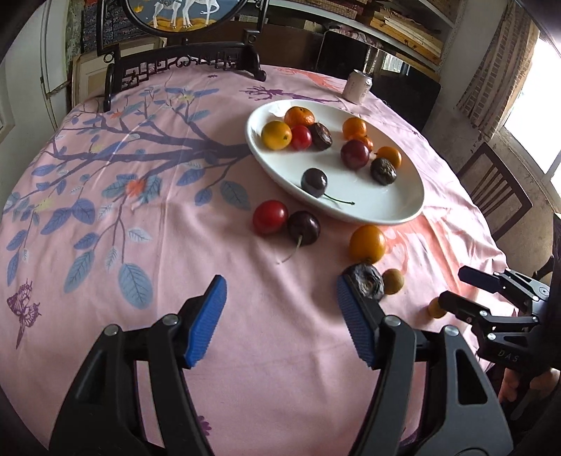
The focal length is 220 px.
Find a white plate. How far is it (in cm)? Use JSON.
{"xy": [396, 203], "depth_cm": 25.1}
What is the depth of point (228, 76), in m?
0.428
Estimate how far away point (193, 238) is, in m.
0.171
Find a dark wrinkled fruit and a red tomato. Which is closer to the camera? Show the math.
Dark wrinkled fruit: at (382, 171), depth ~ 25.7 cm
Red tomato: at (271, 214), depth ~ 17.9 cm
Depths: 17.9 < 25.7
Answer: red tomato
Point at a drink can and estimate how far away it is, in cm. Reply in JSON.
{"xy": [359, 82], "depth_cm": 44.3}
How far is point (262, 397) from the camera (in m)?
0.110
